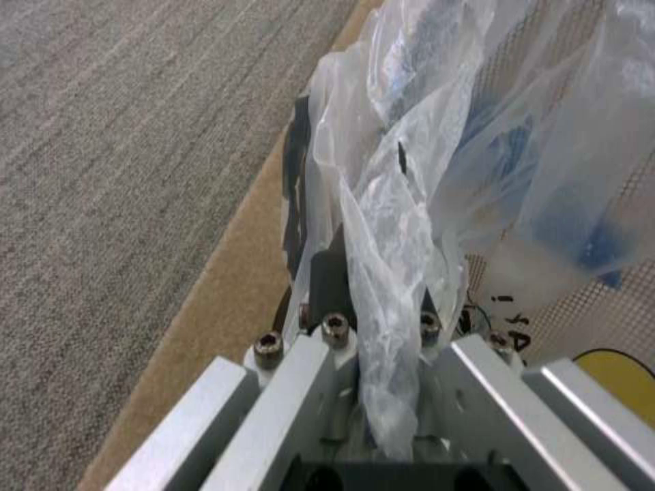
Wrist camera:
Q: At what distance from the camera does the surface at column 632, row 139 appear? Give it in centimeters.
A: 15.6
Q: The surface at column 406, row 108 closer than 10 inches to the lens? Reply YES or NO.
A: YES
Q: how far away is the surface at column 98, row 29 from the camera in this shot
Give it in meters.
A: 0.518
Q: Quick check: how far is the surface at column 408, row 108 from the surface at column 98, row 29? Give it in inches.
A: 23.8
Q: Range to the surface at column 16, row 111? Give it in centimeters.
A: 42.5
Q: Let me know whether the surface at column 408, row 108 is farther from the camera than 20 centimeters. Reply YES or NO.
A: NO
